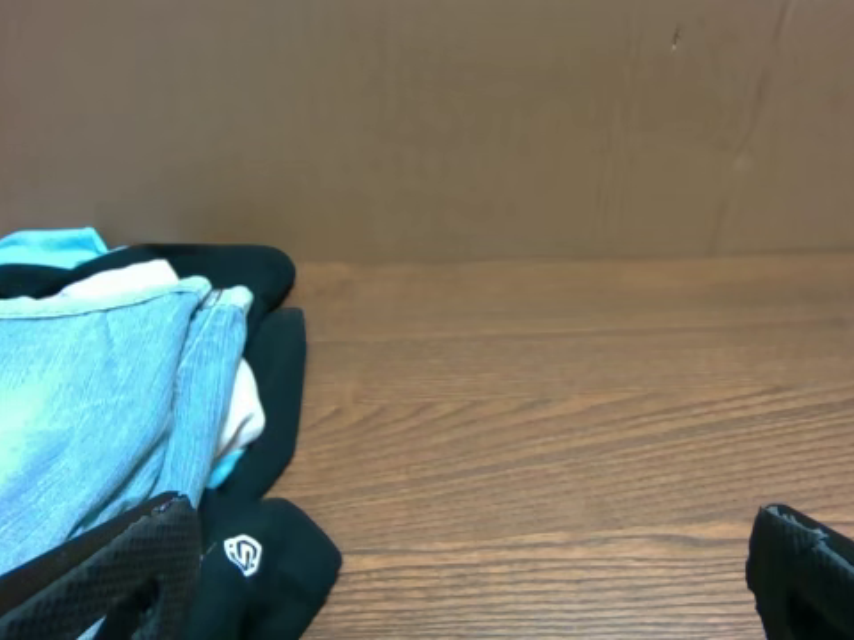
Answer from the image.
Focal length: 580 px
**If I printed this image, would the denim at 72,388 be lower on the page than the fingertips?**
No.

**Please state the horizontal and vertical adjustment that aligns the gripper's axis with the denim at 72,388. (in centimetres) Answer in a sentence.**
The in-plane displacement from the gripper axis to the denim at 72,388 amounts to 25.4 cm left and 12.3 cm down.

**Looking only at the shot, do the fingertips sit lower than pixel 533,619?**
No.

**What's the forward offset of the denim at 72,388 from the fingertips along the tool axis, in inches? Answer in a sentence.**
Along the gripper's pointing direction, the denim at 72,388 lies ahead of the fingertips by 9.1 in.

